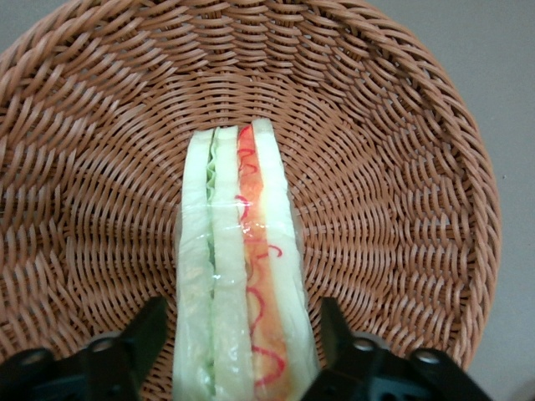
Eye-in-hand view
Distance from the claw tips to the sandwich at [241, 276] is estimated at 4.0 cm.
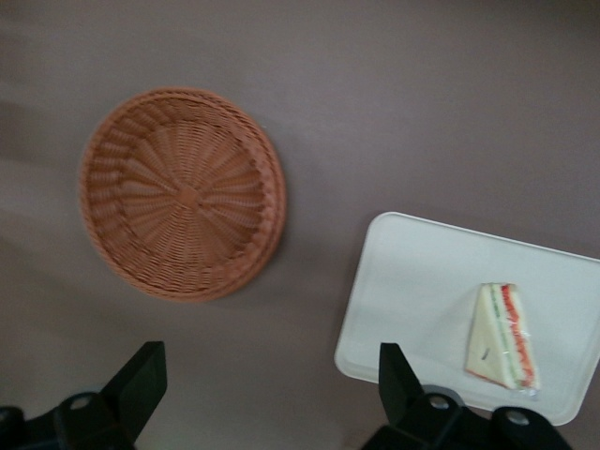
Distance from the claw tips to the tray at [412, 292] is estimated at 42.0 cm.
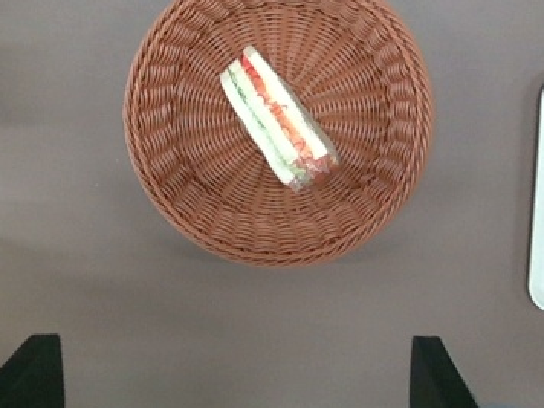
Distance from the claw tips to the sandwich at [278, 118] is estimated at 37.2 cm.
